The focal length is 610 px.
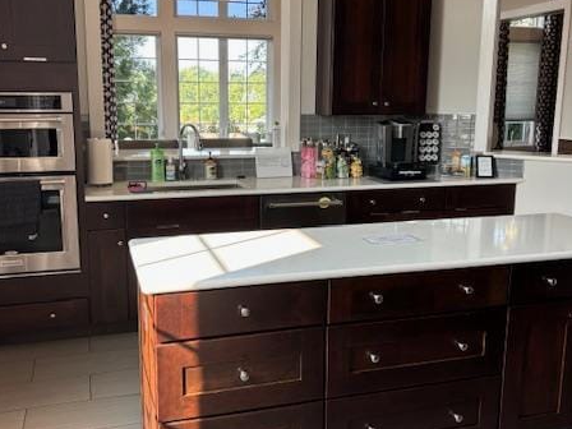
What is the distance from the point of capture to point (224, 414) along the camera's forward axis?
2078 mm

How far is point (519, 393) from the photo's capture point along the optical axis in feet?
8.03

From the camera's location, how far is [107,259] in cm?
366

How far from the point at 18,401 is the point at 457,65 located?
12.1 ft

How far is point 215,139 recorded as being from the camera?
7.24 metres

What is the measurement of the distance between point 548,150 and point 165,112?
4311 mm

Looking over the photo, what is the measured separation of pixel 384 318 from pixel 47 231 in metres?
2.19

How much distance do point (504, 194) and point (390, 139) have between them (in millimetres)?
940

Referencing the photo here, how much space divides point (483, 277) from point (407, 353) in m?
0.40

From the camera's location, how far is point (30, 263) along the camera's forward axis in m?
3.53

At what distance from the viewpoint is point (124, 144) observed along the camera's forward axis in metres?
6.88

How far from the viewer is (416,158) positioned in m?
4.57

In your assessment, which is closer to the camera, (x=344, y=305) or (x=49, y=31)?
(x=344, y=305)

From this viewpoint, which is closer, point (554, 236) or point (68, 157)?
point (554, 236)

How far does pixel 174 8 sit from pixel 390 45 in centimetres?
328

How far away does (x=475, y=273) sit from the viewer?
230 cm

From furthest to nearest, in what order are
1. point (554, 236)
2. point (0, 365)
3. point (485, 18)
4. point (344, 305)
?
point (485, 18), point (0, 365), point (554, 236), point (344, 305)

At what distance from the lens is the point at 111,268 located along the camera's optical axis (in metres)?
3.68

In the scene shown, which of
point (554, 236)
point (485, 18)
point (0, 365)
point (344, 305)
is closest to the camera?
point (344, 305)

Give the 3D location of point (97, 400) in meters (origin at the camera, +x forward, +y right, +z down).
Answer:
(2.98, -0.92, 0.91)

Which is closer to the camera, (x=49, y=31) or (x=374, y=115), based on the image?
(x=49, y=31)

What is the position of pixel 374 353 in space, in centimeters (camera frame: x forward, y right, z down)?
(223, 32, 50)

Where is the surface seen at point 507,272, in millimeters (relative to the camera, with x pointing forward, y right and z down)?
(2330, 842, 220)
